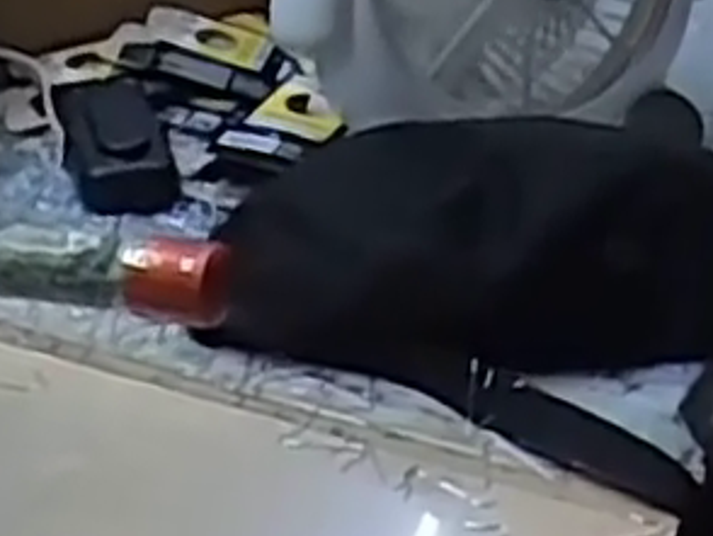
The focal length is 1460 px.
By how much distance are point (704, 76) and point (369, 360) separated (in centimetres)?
36.5

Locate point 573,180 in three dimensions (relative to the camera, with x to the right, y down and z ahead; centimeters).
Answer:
(8.9, -3.6, 59.3)

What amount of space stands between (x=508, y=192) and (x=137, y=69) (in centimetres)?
32.4

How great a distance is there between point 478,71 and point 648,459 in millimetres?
356

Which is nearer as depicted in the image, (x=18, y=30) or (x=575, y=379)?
(x=575, y=379)

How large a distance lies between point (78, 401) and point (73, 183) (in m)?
0.188

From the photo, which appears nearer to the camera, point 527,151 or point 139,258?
point 139,258

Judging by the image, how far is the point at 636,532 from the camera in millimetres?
536

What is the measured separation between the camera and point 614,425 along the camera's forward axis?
574 millimetres

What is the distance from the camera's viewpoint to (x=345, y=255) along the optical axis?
60.7 cm

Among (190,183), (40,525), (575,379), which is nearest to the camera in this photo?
(40,525)

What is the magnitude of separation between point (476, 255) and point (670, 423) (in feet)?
0.337

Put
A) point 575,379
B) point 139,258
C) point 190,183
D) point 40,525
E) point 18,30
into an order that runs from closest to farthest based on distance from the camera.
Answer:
point 139,258 < point 40,525 < point 575,379 < point 190,183 < point 18,30

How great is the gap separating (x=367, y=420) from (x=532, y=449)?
71 millimetres

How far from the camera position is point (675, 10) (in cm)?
79.6

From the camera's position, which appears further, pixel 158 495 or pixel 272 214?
pixel 272 214

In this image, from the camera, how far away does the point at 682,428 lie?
1.898 feet

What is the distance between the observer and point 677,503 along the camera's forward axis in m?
0.553

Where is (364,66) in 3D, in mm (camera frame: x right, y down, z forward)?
(4, -100, 726)

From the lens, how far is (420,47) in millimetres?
779

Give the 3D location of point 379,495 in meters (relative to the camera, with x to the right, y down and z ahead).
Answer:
(0.009, 0.086, 0.557)

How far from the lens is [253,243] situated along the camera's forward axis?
61.1cm

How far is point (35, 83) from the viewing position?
846mm
